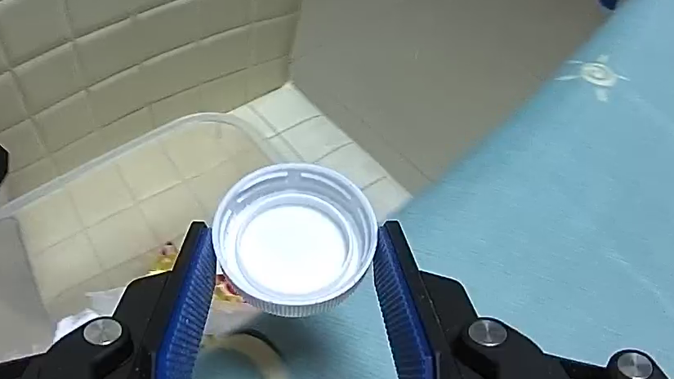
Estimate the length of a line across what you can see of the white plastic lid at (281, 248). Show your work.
Actual size ≈ 4.0 cm
Edges: (238, 292), (350, 180)
Size in pixels = √((350 - 238)² + (292 - 180)²) = 158 px
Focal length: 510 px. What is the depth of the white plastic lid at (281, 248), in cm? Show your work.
Distance from the camera = focal length · actual size / size in pixels = 510 · 4.0 / 158 = 12.9 cm
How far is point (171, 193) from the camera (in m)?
0.44
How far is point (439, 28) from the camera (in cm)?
150.4
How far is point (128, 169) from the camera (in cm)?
38.3
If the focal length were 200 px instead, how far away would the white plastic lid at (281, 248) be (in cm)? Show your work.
Distance from the camera = focal length · actual size / size in pixels = 200 · 4.0 / 158 = 5.1 cm
